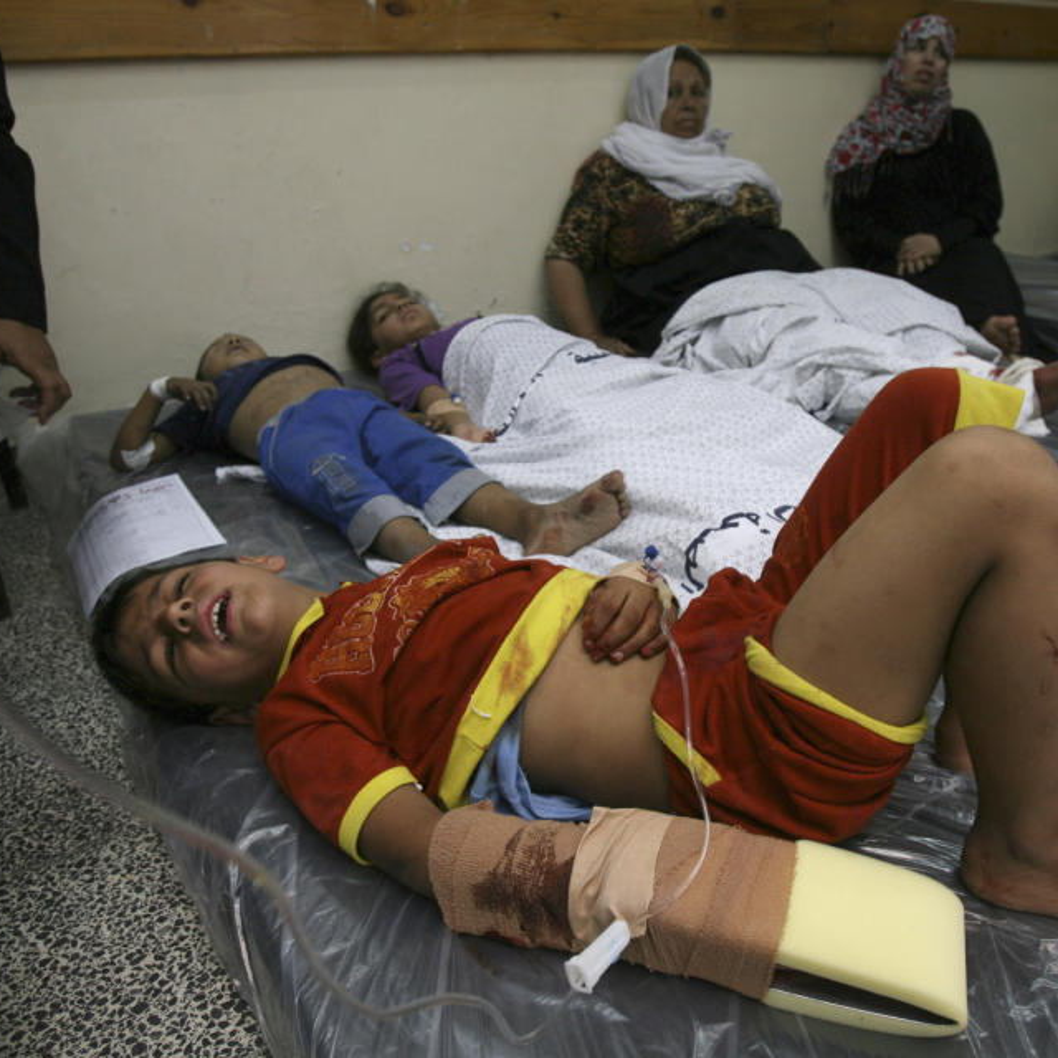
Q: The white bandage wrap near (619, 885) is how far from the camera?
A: 70.5 cm.
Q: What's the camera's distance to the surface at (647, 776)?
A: 82.4 cm.
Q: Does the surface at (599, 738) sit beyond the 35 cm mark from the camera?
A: Yes.
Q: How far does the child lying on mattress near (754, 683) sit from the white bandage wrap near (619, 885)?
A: 17.6 cm.
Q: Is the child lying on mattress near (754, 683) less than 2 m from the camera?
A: Yes.
